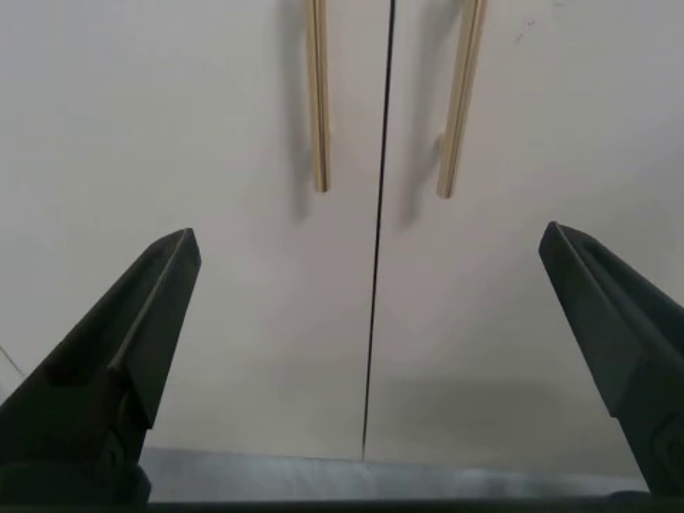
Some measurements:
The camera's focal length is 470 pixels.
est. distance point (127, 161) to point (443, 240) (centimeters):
22.1
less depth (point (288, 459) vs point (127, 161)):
point (127, 161)
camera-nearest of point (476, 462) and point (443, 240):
point (443, 240)
